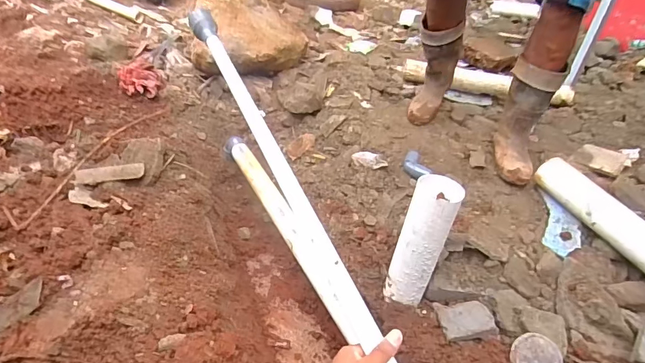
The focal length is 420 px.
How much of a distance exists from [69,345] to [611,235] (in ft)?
3.932

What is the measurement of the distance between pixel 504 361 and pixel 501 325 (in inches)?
3.02

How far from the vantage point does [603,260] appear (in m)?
1.053

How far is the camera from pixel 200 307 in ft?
2.591

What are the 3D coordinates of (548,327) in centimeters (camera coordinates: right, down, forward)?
(47.6, 31.0, 89.5)

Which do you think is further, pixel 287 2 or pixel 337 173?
pixel 287 2

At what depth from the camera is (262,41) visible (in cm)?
163.4

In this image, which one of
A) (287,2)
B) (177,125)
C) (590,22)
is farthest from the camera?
(287,2)

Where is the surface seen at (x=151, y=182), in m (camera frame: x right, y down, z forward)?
(-0.436, 0.003, 1.042)

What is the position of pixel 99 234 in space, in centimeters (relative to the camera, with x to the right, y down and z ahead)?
(-50.0, 11.9, 90.6)

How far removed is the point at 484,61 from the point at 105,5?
1.870 m

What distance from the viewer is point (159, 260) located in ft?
2.878

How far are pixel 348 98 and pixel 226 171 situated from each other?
1.678 ft

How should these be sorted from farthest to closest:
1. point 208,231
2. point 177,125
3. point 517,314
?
point 177,125 → point 208,231 → point 517,314

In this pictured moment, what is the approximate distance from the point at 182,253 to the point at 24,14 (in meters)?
1.710

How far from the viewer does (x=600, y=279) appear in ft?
3.199

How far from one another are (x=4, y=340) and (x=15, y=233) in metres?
0.302

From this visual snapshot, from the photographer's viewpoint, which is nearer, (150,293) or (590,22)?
(150,293)

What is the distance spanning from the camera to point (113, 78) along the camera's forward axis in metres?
1.487

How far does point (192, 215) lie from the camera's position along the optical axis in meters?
1.016

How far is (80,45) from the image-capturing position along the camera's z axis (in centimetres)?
163.3

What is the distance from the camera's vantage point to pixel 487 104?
63.94 inches

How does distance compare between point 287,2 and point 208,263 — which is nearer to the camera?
point 208,263
